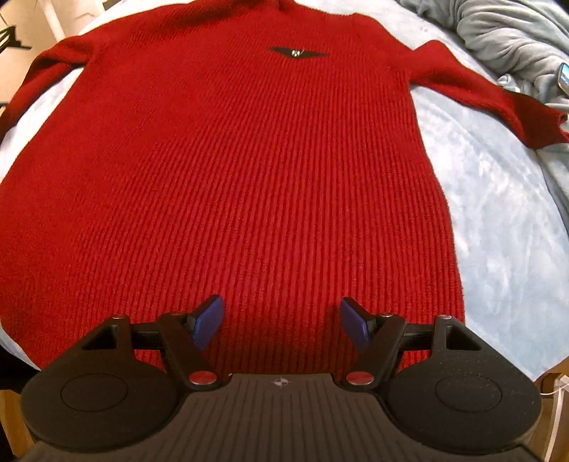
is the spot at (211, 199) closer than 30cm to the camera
yes
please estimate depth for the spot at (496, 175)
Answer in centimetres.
approx. 25.3cm
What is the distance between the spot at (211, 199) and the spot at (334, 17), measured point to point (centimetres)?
approx. 38.7cm
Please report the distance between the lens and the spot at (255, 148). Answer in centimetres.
approx. 22.1cm
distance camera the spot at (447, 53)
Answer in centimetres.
approx. 30.0cm
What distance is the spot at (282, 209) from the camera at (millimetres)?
approx. 200mm
